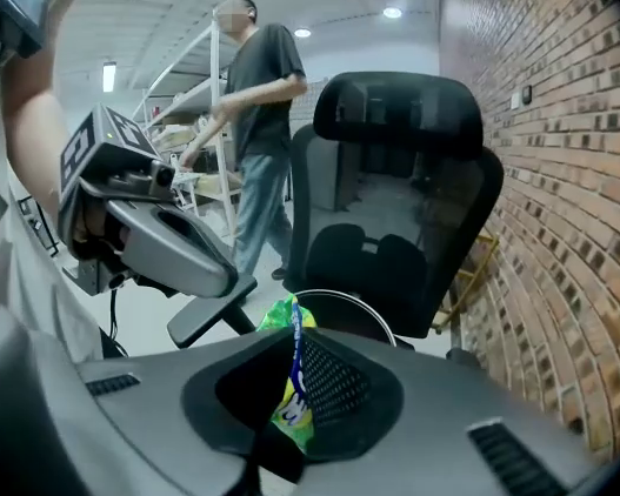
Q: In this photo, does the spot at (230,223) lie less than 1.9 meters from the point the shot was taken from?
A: yes
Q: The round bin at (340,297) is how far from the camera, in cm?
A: approximately 35.0 centimeters
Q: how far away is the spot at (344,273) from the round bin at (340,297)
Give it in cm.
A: approximately 14.2 centimeters
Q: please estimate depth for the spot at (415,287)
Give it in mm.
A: approximately 406 millimeters
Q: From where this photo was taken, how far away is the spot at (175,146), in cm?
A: approximately 120.6 centimeters
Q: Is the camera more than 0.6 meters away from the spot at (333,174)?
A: no
